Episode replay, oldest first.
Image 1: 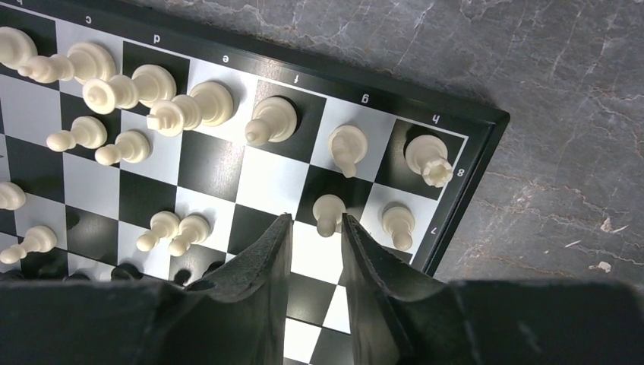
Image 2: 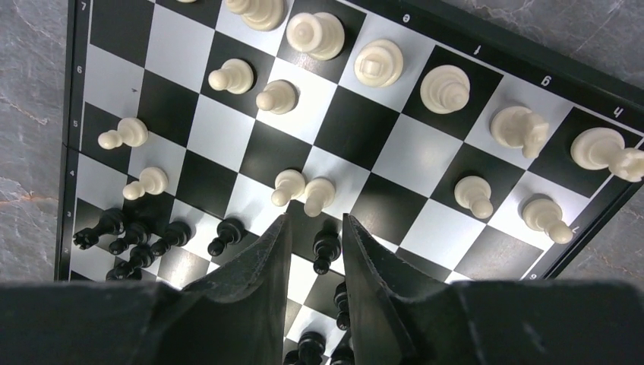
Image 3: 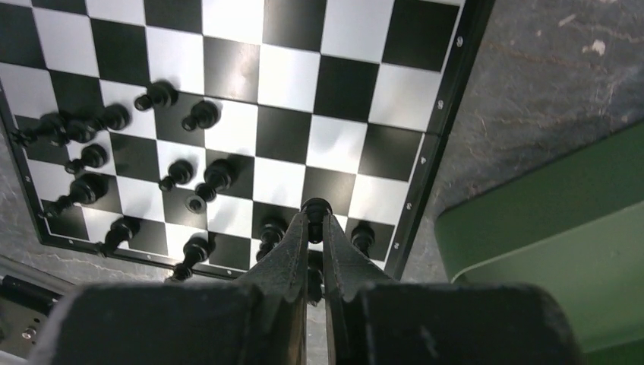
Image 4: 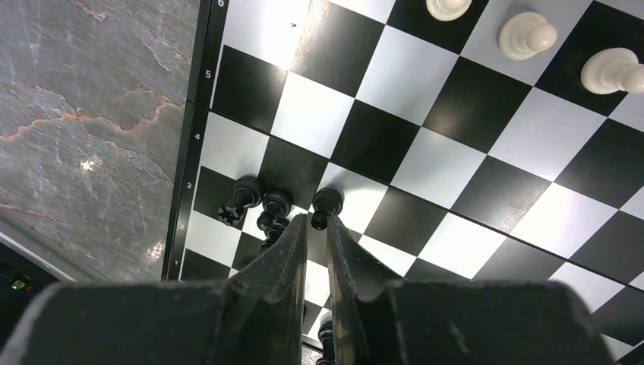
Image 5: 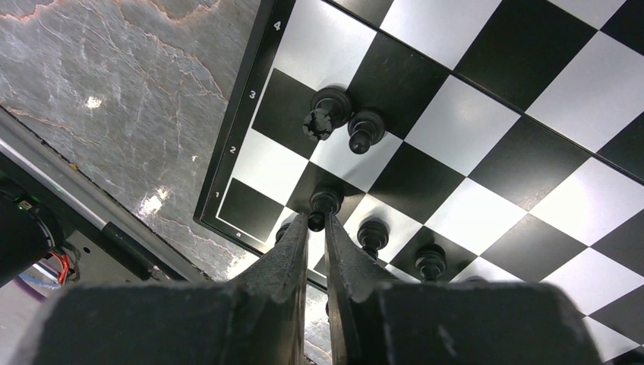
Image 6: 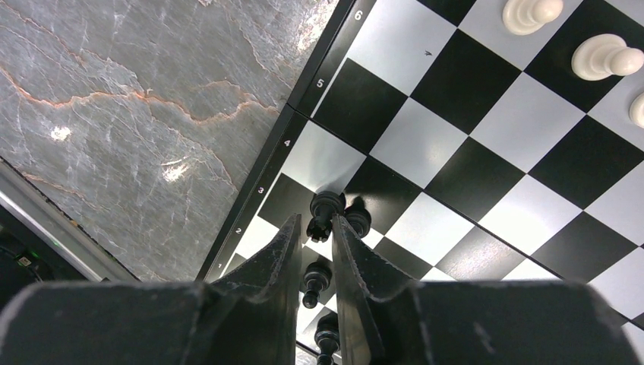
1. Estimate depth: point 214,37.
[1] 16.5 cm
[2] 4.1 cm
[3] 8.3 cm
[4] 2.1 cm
1
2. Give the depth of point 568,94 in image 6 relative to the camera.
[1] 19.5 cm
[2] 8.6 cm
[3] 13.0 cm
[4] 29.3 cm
3
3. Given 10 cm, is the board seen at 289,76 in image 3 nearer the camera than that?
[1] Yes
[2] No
2
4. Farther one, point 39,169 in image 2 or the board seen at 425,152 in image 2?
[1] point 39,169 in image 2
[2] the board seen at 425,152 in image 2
1
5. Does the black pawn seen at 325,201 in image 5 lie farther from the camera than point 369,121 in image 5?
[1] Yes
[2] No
1
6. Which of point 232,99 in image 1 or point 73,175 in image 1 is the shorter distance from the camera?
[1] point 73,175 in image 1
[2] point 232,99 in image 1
2
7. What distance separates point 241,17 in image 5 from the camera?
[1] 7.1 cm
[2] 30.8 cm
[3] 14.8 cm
3
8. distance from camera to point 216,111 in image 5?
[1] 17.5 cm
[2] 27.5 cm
1
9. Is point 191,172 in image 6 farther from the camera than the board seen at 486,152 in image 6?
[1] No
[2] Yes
2
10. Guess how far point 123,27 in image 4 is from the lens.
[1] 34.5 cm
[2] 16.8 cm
2
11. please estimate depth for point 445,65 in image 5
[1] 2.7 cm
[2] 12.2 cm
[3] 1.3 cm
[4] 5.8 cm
2
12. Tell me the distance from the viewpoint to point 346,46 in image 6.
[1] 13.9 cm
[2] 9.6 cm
1
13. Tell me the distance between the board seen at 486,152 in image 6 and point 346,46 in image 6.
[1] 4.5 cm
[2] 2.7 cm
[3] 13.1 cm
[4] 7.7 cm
4
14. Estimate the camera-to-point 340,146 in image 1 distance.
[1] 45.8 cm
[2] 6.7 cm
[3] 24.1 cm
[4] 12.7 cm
4
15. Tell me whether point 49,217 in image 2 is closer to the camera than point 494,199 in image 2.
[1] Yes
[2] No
2
